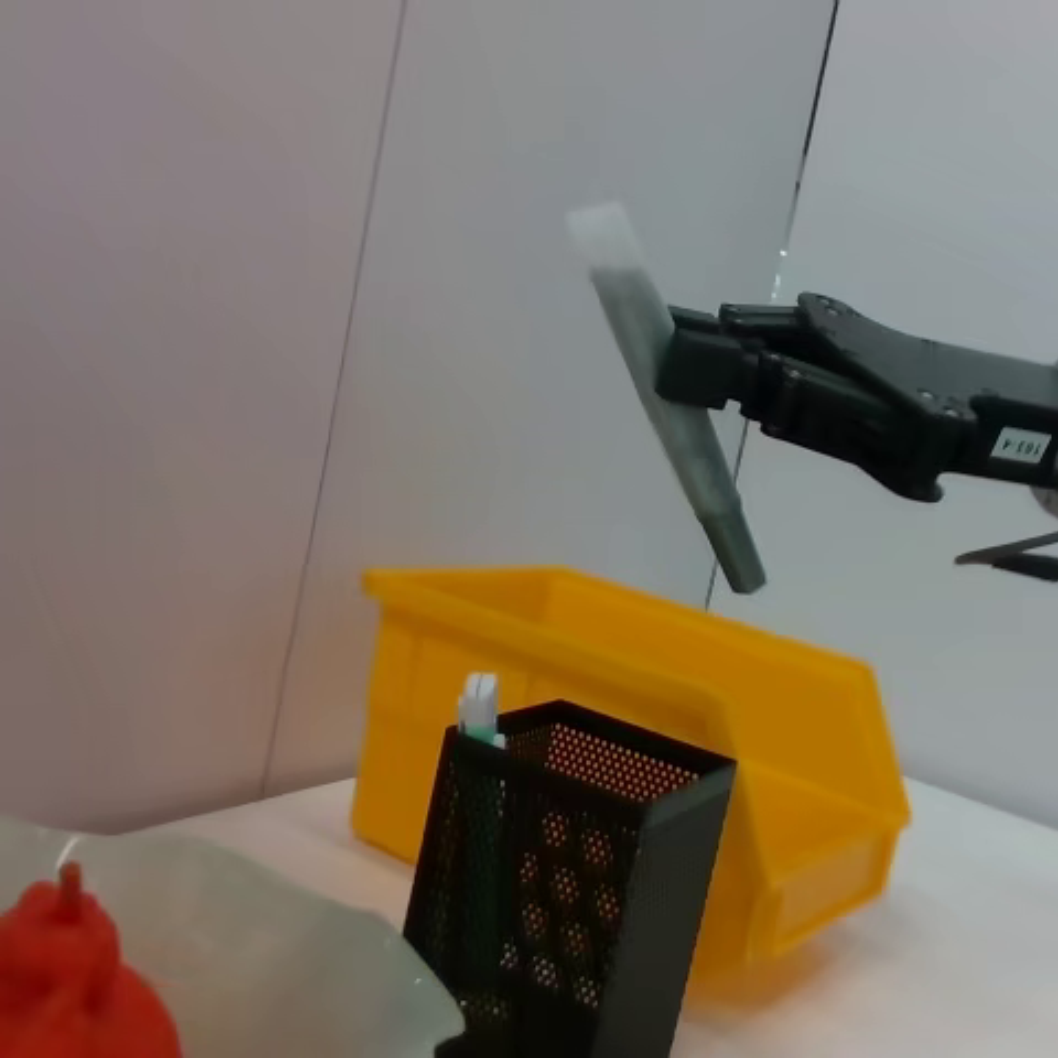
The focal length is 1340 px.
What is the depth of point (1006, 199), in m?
0.88
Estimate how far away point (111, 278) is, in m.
0.50
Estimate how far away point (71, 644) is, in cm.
52.6
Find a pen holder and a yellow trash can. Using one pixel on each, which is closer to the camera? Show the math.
Pen holder: at (569, 838), depth ≈ 39.3 cm
Yellow trash can: at (785, 706), depth ≈ 61.7 cm
Depths: 39.3 < 61.7
Closer: pen holder
